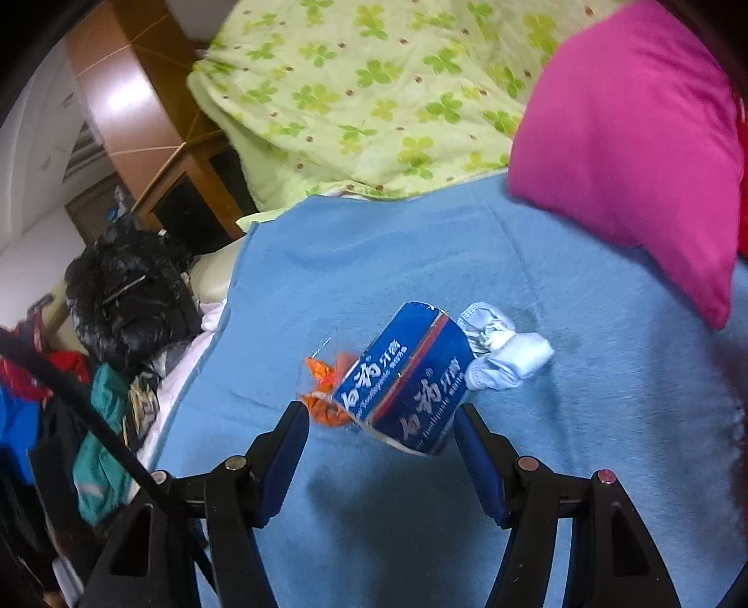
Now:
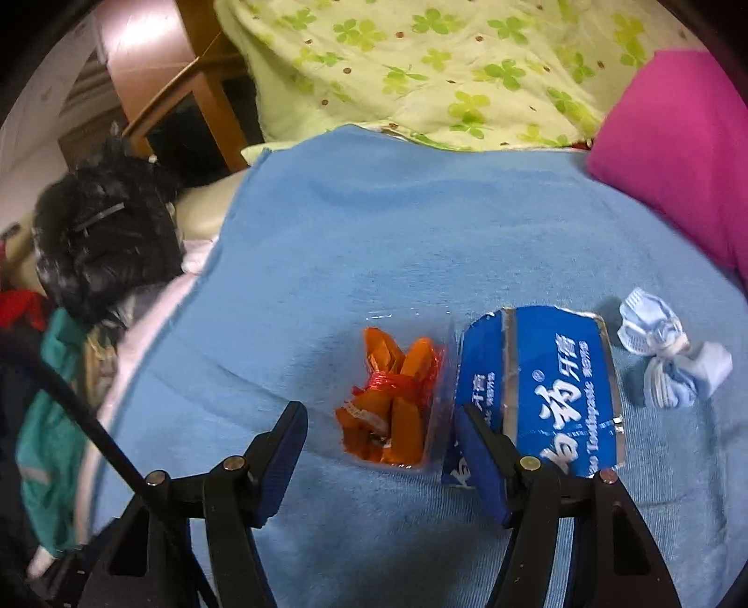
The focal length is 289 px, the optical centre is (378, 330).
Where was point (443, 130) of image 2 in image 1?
[398, 177]
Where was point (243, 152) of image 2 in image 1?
[238, 222]
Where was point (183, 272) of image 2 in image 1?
[203, 331]
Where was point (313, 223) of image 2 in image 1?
[291, 285]
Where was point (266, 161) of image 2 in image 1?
[255, 234]
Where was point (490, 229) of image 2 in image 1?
[400, 274]
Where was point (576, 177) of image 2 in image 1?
[492, 203]
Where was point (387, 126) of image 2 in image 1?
[345, 188]
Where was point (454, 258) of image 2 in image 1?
[371, 303]
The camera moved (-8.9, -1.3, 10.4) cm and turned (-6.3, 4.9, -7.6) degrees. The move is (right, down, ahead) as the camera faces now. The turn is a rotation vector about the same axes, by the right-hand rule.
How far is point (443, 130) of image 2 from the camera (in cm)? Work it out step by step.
In image 1: (398, 177)
Lens distortion: too large to triangulate
Depth by eye ≈ 48.8 cm
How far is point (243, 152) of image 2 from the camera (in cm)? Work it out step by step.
In image 1: (238, 222)
Lens distortion: too large to triangulate
Depth by eye ≈ 55.4 cm
